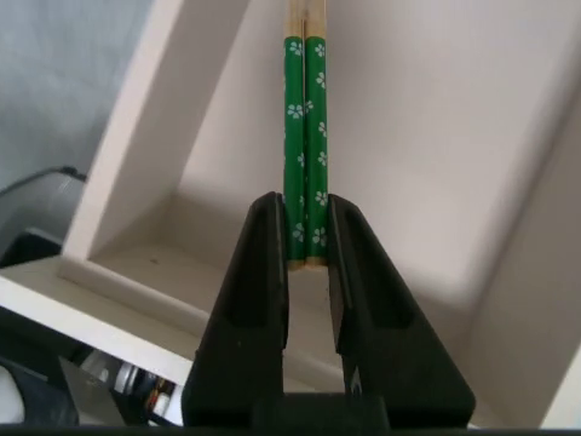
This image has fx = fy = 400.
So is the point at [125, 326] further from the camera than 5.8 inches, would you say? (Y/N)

Y

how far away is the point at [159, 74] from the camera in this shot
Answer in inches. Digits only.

10.4

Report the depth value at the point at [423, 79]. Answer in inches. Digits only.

15.4

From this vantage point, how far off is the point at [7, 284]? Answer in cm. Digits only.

22.4

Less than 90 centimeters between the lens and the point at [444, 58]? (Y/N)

Y

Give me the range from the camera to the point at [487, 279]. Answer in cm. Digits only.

39.2

